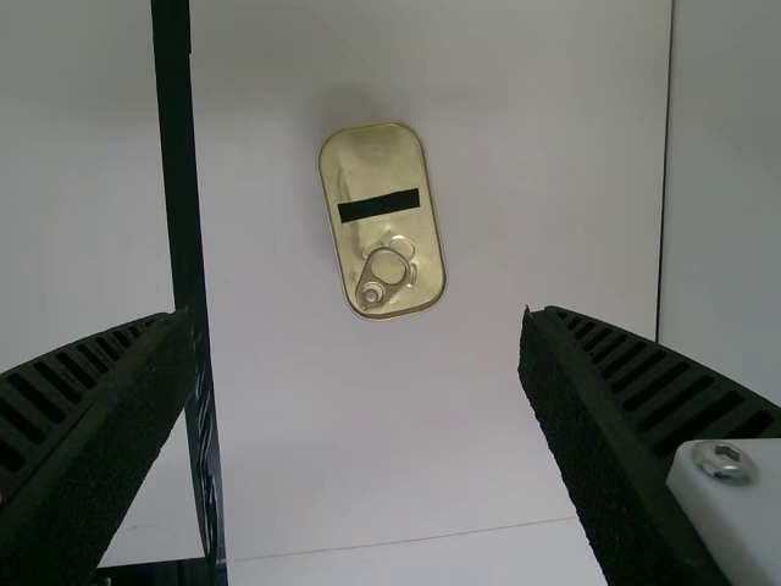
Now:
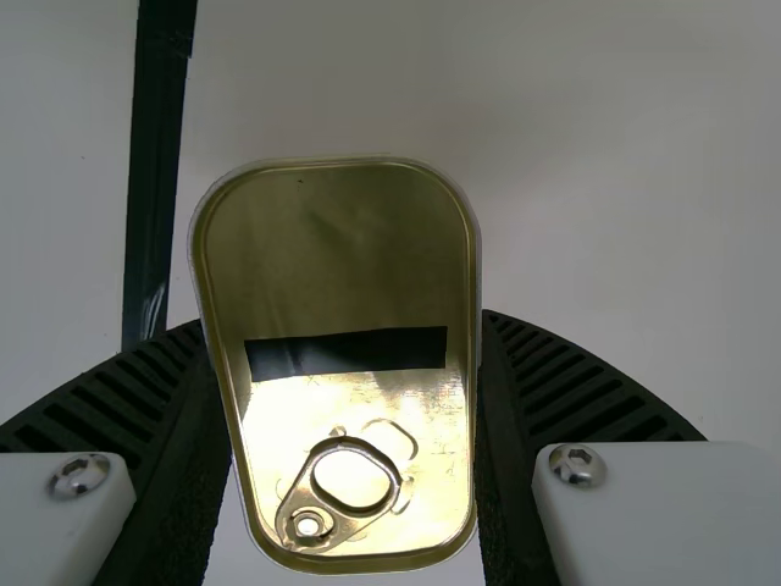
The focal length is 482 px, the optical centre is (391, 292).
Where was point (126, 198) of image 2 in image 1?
[160, 151]
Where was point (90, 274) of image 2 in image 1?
[141, 210]
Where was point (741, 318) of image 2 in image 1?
[582, 150]
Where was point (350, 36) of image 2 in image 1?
[288, 20]
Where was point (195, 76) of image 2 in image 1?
[195, 62]
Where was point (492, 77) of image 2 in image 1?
[380, 29]
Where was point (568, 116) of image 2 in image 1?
[433, 43]
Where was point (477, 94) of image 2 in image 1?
[374, 40]
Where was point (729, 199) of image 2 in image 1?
[546, 75]
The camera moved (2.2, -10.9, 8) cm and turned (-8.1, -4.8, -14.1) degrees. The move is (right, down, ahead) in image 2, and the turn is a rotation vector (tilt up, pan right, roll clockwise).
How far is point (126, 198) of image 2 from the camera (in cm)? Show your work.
Same point in image 1: (160, 151)
Lens distortion: small
Without the rotation = (160, 151) rotated by (8.1, 4.8, 14.1) degrees = (245, 30)
Disparity in y = 30 - 198 = -168 px
Pixels from centre = 30 - 292 = -262 px
Depth = (focal length * move down - pixels from centre * move ahead) / disparity = (482 * (-10.9) - (-262) * 8) / (-168) = (-5253.8 - (-2096)) / (-168) = -3157.8 / (-168) = 18.8 cm
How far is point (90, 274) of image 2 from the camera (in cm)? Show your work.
Same point in image 1: (141, 210)
Lens distortion: small
Without the rotation = (141, 210) rotated by (8.1, 4.8, 14.1) degrees = (216, 88)
Disparity in y = 88 - 274 = -186 px
Pixels from centre = 88 - 292 = -204 px
Depth = (focal length * move down - pixels from centre * move ahead) / disparity = (482 * (-10.9) - (-204) * 8) / (-186) = (-5253.8 - (-1632)) / (-186) = -3621.8 / (-186) = 19.5 cm
